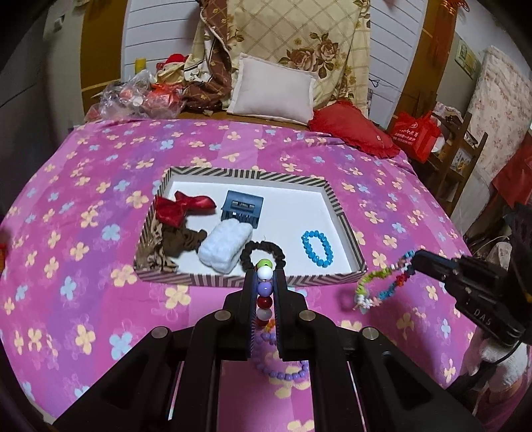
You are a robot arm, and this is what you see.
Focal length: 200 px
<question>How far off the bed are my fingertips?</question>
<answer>14.1 cm</answer>
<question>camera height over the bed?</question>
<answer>25.8 cm</answer>
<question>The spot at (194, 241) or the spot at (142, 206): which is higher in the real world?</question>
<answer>the spot at (194, 241)</answer>
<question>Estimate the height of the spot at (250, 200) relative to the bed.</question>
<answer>3.0 cm</answer>
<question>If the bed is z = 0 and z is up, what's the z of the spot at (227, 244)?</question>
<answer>3.9 cm</answer>
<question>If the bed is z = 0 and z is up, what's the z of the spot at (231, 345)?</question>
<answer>17.9 cm</answer>
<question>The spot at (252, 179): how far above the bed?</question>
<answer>1.7 cm</answer>
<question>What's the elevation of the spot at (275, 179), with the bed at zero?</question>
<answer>2.2 cm</answer>
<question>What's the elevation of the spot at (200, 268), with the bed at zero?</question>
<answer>0.0 cm</answer>
